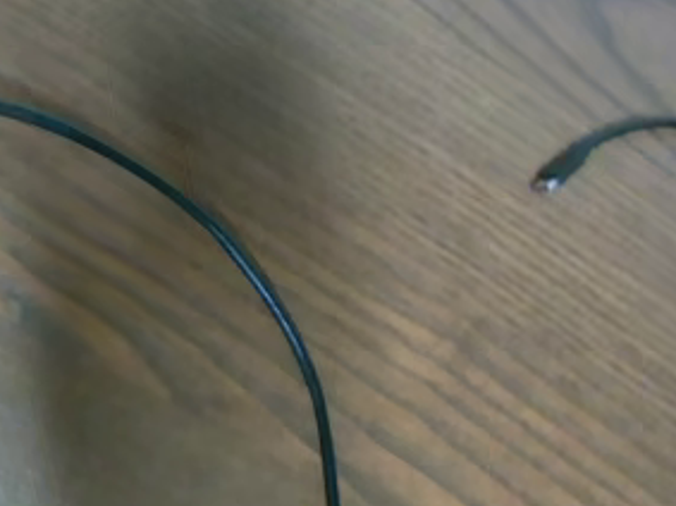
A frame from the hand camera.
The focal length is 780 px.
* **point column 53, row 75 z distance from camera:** 26.8 cm
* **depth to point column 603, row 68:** 38.0 cm
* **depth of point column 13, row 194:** 25.0 cm
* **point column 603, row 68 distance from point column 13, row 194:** 26.6 cm
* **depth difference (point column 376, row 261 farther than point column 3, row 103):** 5.0 cm
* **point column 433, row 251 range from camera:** 31.7 cm
